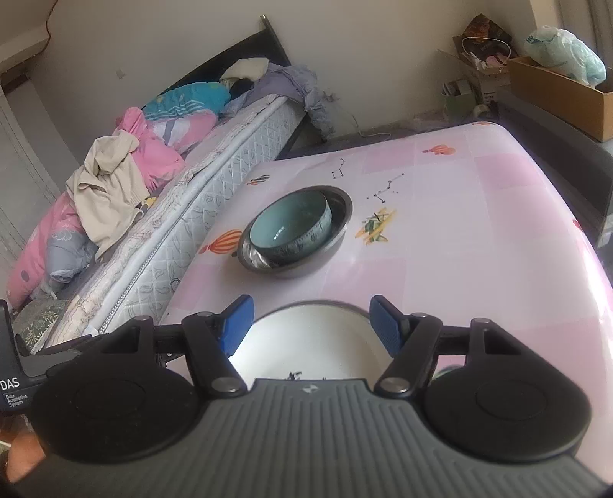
Operator: What's the depth of pixel (x=207, y=171) in this frame (inches)?
Robot: Approximately 36.0 in.
Operator: i need the depth for pixel (x=400, y=56)
[inches]
Robot: That's 57.0 in.
Operator: How far is pixel (x=417, y=110) from me, looking through this camera (inches)?
Robot: It's about 65.0 in away.
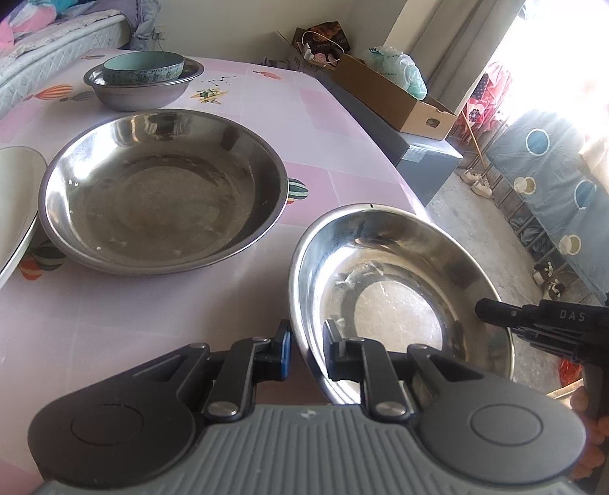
Operator: What's the depth of pixel (x=356, y=22) in this frame (inches)?
Robot: Approximately 49.1 in.
Operator: i need the depth for pixel (x=550, y=241)
[inches]
Robot: That's 59.3 in.
Operator: How far is pixel (x=219, y=317) from me, looking through this camera (inches)?
Robot: It's about 6.6 in away.
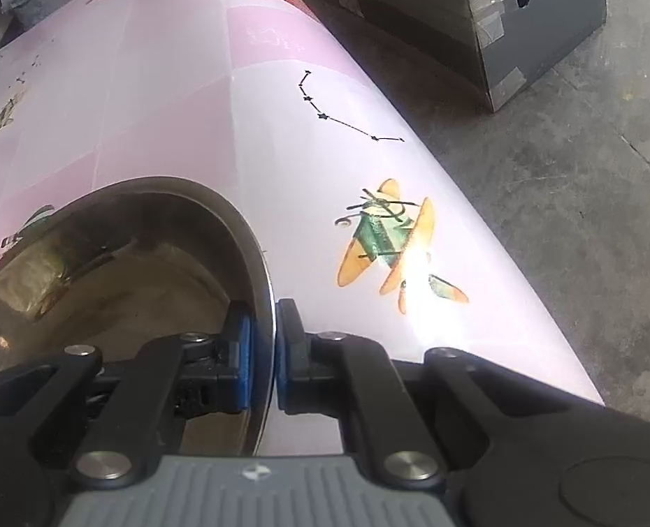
Operator: What's the depth of pixel (x=475, y=401) in this frame (inches)?
Robot: Approximately 3.0 in.
Operator: i need the depth for pixel (x=286, y=366)
[inches]
Robot: That's 4.2 in.
Operator: How far is pixel (x=256, y=201) from me, looking through this camera (inches)?
Robot: It's about 8.8 in away.
